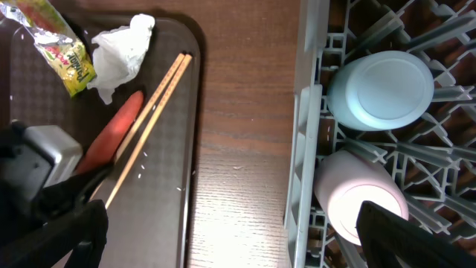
Rebuilding this photo as paper cutout layers, should the light blue cup be placed in front of the carrot? Answer: yes
Suppose wrapping paper unrolled sideways across the frame reached the light blue cup first and the carrot second. Which edge, right or left, did it start at? Answer: right
Which of right or left would make the claim 'the carrot isn't on the gripper's ___' a lie, judging by the camera view? Answer: left
To tow the light blue cup toward the nearer side edge of the picture, do you pull it left? Answer: no
Imagine walking toward the camera from a point far beyond both objects along its line of sight. Which would you reach first, the carrot or the light blue cup? Answer: the carrot
Treating the image as a 2D array with row 0 at the bottom, is the carrot in a higher-numbered row than the light blue cup? Answer: no
